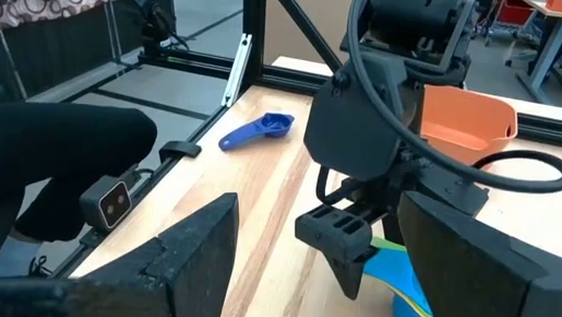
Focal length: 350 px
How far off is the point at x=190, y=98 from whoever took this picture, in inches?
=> 97.0in
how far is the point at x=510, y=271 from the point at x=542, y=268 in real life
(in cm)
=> 0.6cm
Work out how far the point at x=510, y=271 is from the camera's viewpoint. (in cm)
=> 6.1cm
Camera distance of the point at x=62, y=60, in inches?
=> 98.0in
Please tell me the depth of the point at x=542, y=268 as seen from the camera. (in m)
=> 0.061m
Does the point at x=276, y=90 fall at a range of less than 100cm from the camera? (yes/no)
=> yes
